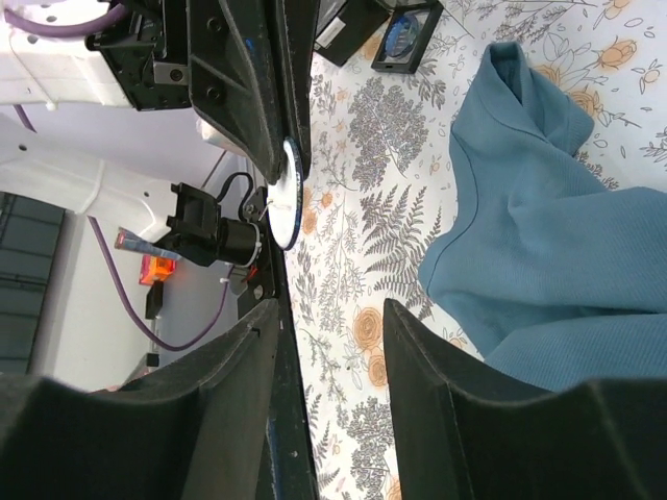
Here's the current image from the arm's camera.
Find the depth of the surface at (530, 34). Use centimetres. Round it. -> about 31 cm
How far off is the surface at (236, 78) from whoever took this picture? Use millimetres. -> about 173 mm
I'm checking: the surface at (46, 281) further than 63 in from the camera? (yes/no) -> yes
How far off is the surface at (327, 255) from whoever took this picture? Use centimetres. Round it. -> about 46 cm
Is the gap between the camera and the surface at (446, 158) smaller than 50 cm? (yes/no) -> yes
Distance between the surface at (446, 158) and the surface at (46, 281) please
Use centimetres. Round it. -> about 249 cm
